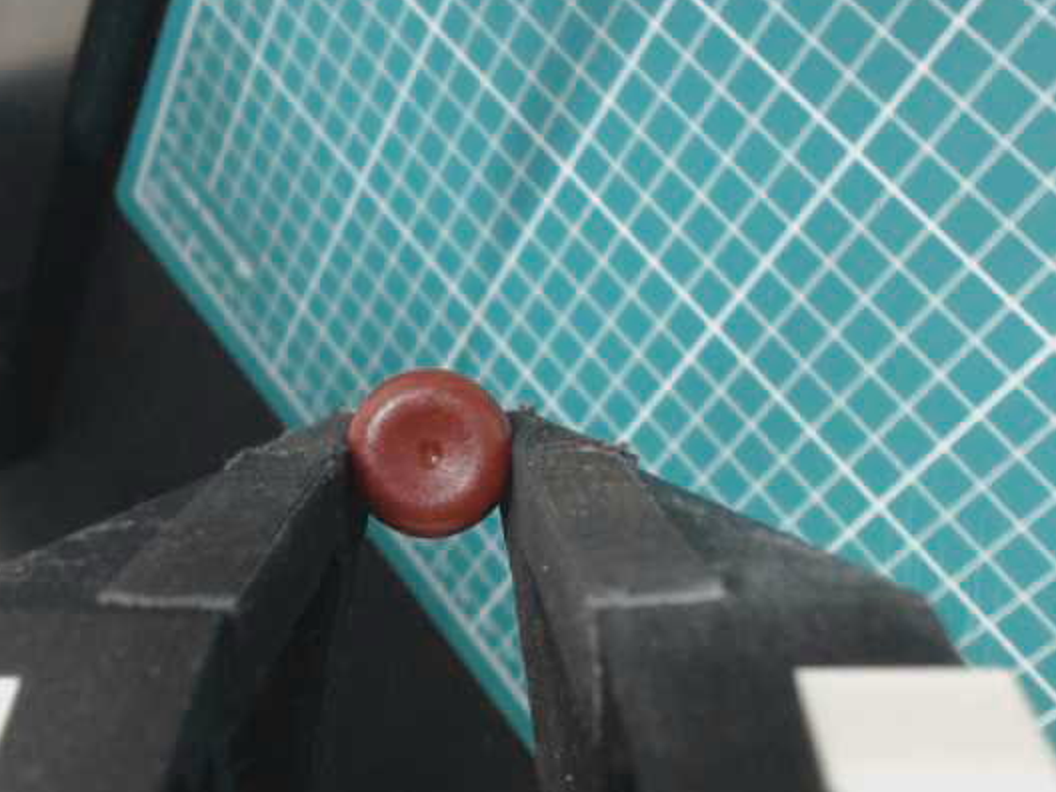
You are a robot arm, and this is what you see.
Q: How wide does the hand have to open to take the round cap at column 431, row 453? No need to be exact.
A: Approximately 2 centimetres
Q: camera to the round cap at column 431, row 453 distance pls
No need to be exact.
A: Approximately 14 centimetres
